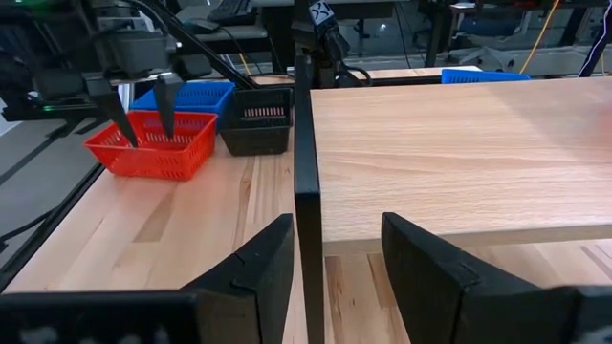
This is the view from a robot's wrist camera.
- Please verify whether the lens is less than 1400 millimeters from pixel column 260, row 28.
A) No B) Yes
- B
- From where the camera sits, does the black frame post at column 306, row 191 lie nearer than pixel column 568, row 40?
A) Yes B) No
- A
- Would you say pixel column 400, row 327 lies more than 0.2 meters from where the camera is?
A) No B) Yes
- B
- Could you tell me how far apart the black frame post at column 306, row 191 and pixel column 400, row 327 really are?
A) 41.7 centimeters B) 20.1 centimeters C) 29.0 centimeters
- B
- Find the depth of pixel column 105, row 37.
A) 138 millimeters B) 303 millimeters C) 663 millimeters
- B
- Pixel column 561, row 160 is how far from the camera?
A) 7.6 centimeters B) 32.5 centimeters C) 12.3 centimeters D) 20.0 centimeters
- D
